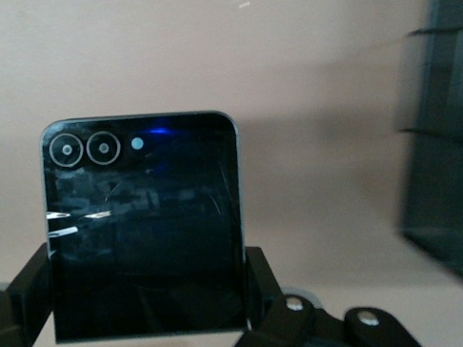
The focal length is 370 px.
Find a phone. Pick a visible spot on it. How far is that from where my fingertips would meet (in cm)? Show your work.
Where the fingertips would meet: at (155, 259), depth ≈ 16.4 cm
Phone: at (146, 248), depth ≈ 14.2 cm
Ahead = object depth − fingertip depth = 14.2 − 16.4 = -2.2 cm
Right of the fingertips ≈ -0.2 cm
Down from the fingertips ≈ -1.3 cm
Straight-line distance = √(ahead² + right² + down²) = √((-2.2)² + (-0.2)² + (-1.3)²) = 2.6 cm
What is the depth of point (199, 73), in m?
0.323
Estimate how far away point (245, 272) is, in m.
0.142
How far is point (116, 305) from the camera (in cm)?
14.1
